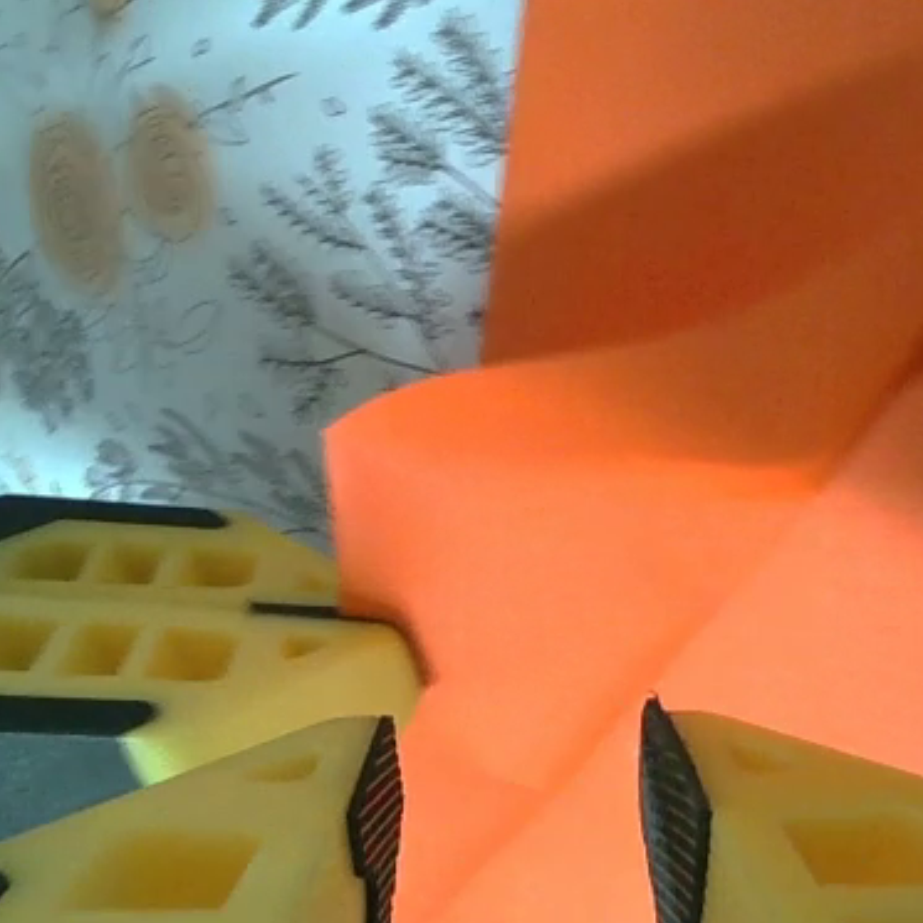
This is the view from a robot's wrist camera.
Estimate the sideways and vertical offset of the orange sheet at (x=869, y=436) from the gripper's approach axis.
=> Right by 3.9 centimetres / up by 2.1 centimetres.
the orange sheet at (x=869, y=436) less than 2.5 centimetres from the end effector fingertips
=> No.
